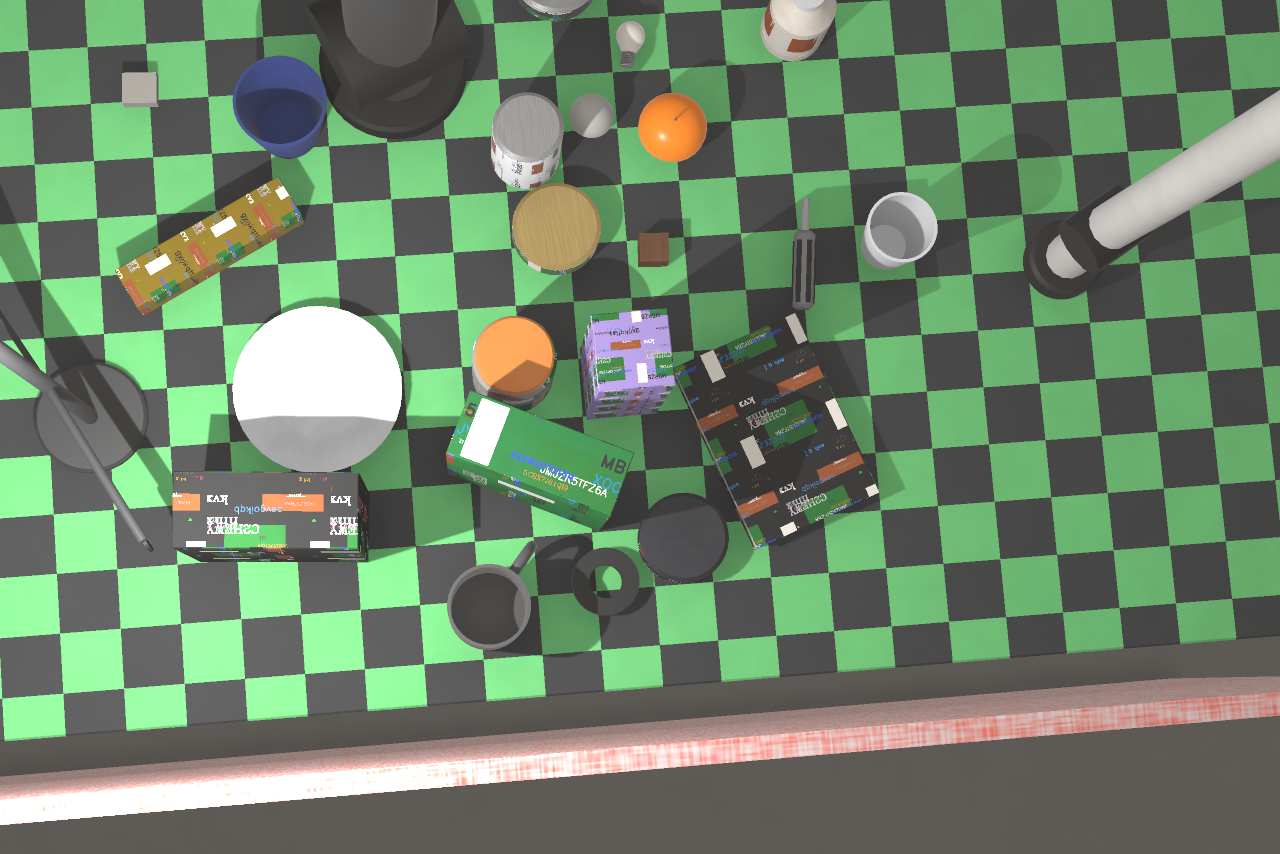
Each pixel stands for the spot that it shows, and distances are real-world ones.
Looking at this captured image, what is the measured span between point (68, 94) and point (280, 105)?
203mm

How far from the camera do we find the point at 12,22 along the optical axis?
2219mm

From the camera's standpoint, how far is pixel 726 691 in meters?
2.922

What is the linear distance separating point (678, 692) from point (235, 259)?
3.206ft

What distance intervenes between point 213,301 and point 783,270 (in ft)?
1.805

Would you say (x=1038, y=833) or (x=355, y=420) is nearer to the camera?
(x=355, y=420)

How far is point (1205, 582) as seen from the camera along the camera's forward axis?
2.242 meters

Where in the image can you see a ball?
(591, 115)

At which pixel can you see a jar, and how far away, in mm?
(514, 362), 2090 mm

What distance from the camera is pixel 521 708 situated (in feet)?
9.516

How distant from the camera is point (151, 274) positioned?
84.76 inches

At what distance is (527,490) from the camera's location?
6.783 ft

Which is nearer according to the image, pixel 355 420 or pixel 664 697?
pixel 355 420

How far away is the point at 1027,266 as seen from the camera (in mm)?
2245

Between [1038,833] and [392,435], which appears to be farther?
[1038,833]

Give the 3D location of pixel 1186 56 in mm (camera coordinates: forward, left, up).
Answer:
(2302, -546, 370)

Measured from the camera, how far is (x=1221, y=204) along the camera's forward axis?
2.287 m

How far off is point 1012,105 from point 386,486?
72.2 cm

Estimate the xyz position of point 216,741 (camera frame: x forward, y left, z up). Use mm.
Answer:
(2868, 527, -391)
